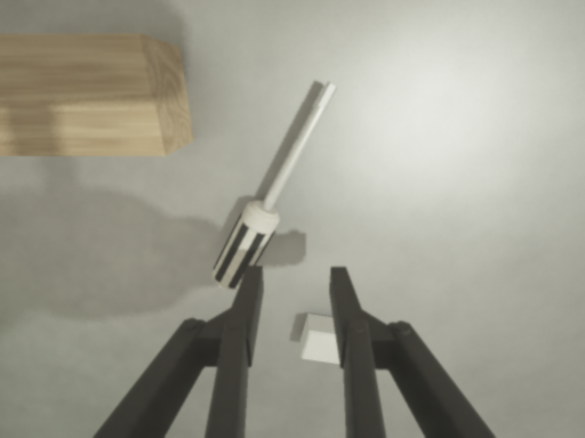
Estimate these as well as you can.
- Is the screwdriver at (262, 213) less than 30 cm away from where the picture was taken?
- yes
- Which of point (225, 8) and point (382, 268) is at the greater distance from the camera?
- point (382, 268)
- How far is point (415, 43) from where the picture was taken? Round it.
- around 12 cm
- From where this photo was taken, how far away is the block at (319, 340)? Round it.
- around 17 cm
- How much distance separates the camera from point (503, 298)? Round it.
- around 18 cm
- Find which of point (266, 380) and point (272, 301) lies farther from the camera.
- point (266, 380)
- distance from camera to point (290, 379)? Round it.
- around 21 cm
